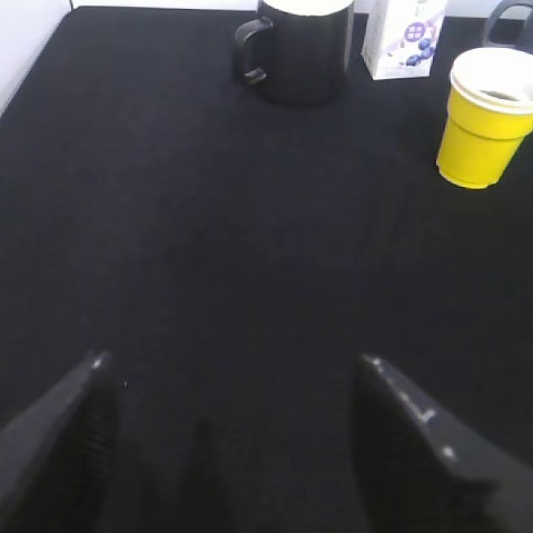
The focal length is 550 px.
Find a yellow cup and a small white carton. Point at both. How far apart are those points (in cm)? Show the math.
Yellow cup: at (493, 118), depth ≈ 37.1 cm
Small white carton: at (403, 37), depth ≈ 50.2 cm
Offset in the image plane ≈ 10.6 cm
Depth offset = 50.2 − 37.1 = 13.1 cm
Total distance = √(offset in the image plane² + depth offset²) = √(10.6² + 13.1²) = 16.9 cm
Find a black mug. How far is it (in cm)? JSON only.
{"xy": [303, 50], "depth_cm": 46.8}
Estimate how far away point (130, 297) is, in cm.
35.6
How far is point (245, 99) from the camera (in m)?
0.509
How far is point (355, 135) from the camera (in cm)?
47.2
